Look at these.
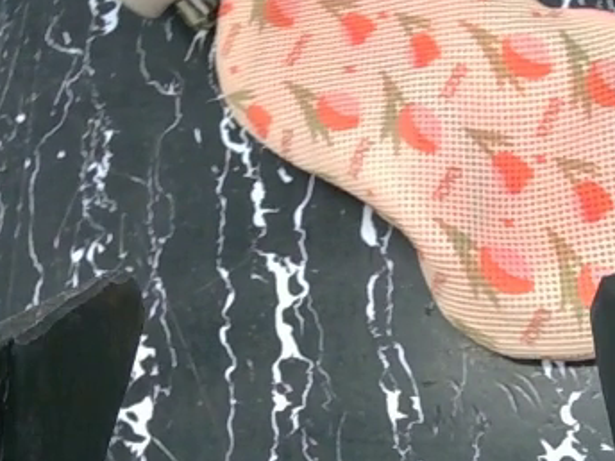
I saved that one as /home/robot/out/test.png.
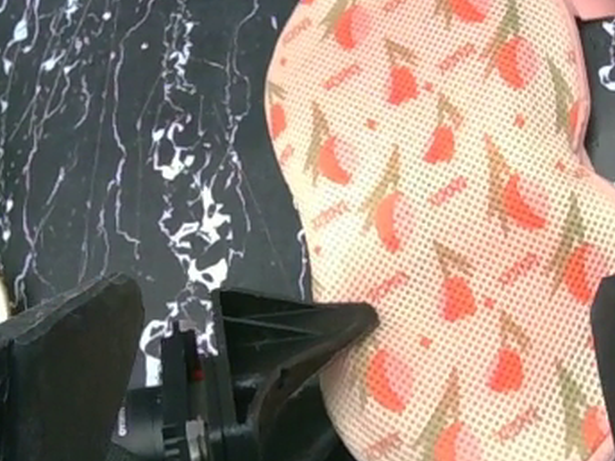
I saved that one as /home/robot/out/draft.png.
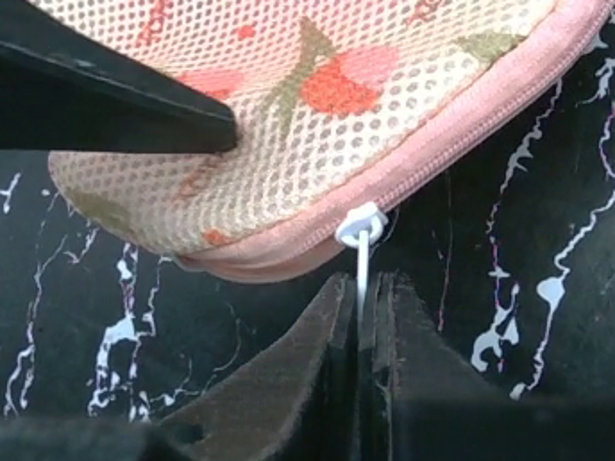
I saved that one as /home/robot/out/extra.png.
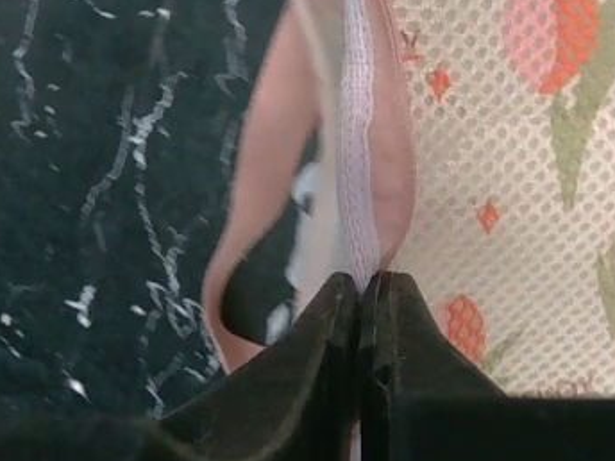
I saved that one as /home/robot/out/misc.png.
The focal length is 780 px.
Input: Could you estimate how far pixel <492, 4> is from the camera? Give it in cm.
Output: 14.9 cm
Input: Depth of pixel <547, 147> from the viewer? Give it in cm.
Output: 15.9 cm
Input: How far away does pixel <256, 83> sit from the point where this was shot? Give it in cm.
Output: 23.1 cm
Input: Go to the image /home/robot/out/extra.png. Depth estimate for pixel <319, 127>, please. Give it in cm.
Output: 15.4 cm
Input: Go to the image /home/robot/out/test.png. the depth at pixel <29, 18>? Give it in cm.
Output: 58.3 cm
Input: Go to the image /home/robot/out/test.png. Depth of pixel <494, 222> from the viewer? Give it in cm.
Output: 37.3 cm
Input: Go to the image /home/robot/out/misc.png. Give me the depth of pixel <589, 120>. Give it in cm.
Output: 15.7 cm
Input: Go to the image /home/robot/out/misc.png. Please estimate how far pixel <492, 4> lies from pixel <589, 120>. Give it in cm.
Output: 3.2 cm
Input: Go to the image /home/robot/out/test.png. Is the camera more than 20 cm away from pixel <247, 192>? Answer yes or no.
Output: yes
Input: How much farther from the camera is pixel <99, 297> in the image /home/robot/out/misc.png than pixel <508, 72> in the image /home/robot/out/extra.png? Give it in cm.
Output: 13.2 cm
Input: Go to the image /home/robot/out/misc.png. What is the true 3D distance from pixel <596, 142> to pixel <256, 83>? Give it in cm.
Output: 10.8 cm
